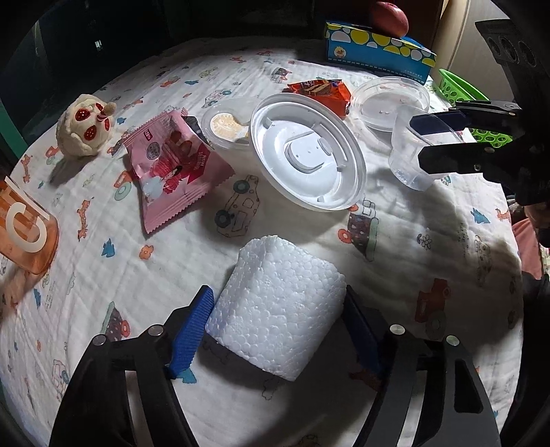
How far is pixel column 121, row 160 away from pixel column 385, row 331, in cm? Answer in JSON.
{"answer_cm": 27}
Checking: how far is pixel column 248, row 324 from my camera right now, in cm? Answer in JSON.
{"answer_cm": 9}
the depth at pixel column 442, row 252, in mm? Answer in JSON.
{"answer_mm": 129}
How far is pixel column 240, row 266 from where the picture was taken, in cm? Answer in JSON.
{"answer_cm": 11}
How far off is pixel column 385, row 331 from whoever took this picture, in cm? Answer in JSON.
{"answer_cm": 7}
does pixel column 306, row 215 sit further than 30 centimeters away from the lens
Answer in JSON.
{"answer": false}
